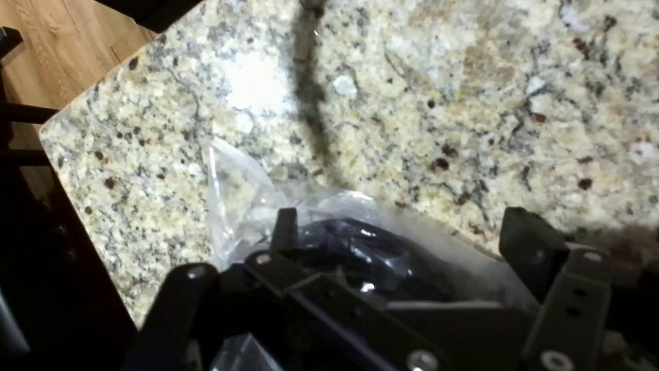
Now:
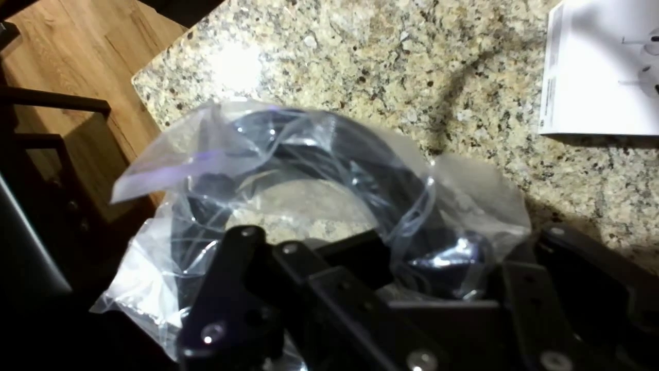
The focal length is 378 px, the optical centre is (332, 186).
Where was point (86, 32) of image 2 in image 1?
[91, 42]
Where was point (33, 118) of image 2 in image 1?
[29, 131]
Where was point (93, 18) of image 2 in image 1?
[99, 27]
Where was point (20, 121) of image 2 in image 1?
[15, 134]
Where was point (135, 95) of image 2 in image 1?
hidden
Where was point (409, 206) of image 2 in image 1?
moved
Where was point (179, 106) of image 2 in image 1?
[109, 182]
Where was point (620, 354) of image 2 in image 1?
on the gripper
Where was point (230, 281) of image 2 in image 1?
on the gripper
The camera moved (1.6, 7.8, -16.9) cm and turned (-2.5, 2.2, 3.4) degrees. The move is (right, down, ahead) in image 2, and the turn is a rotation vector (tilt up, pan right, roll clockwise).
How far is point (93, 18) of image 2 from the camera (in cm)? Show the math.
Same point in image 1: (99, 27)
Lens distortion: small
With the camera's turn undone = (99, 27) rotated by (2.5, -2.2, -3.4) degrees = (64, 18)
Parallax in x = 64 - 93 = -29 px
Pixels from centre = 64 - 332 = -268 px
Depth = (focal length * move right - pixels from centre * move ahead) / parallax = (378 * 1.6 - (-268) * (-16.9)) / (-29) = (604.8 - 4529.2) / (-29) = -3924.4 / (-29) = 135.3 cm
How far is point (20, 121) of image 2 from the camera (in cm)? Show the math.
Same point in image 1: (15, 134)
Lens distortion: small
With the camera's turn undone = (15, 134) rotated by (2.5, -2.2, -3.4) degrees = (-16, 135)
Parallax in x = -16 - 20 = -36 px
Pixels from centre = -16 - 332 = -348 px
Depth = (focal length * move right - pixels from centre * move ahead) / parallax = (378 * 1.6 - (-348) * (-16.9)) / (-36) = (604.8 - 5881.2) / (-36) = -5276.4 / (-36) = 146.6 cm
